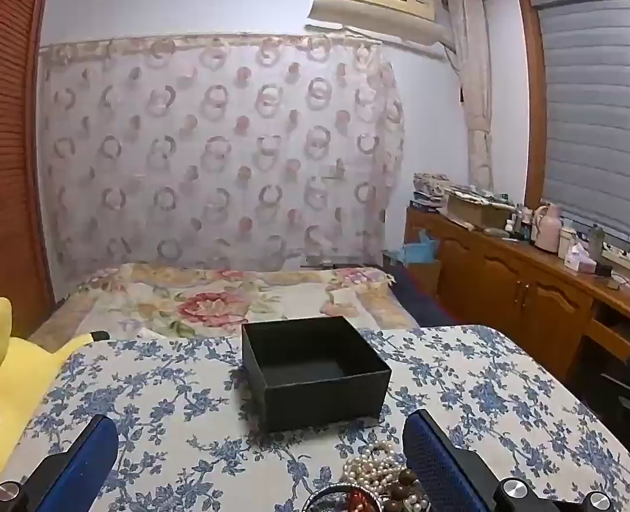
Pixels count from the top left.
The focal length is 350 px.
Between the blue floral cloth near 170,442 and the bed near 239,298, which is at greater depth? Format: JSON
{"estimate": "bed"}
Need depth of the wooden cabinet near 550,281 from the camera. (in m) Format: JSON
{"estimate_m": 1.31}
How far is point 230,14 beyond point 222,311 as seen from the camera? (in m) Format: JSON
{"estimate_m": 0.63}
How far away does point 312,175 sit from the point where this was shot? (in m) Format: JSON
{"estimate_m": 2.23}
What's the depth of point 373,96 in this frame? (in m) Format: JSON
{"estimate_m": 2.18}
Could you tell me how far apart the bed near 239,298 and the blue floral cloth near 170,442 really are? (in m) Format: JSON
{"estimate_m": 1.03}
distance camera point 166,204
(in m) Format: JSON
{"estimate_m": 2.02}
